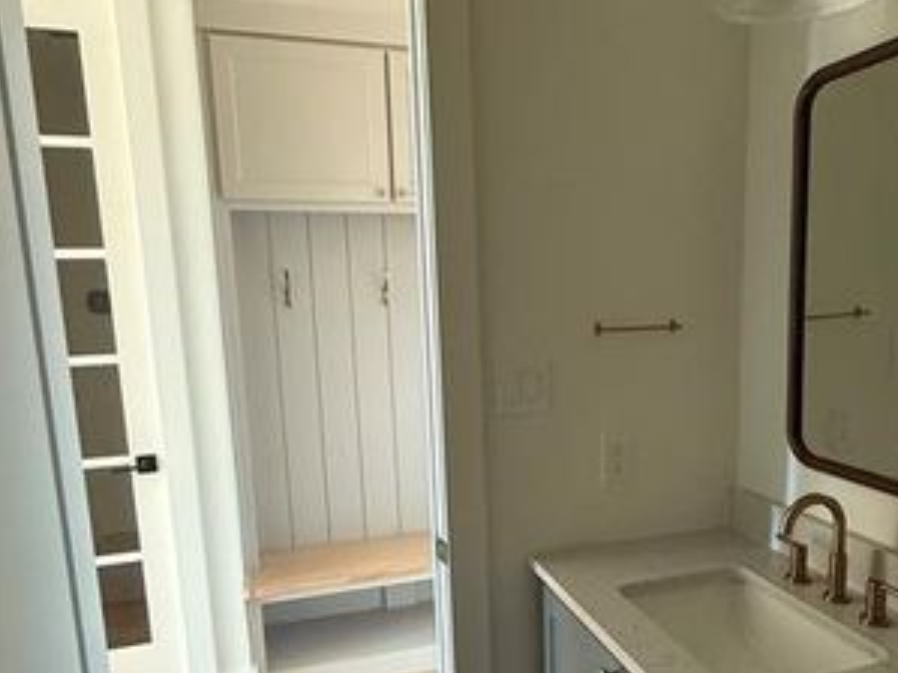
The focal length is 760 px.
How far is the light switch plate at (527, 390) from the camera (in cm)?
161.4
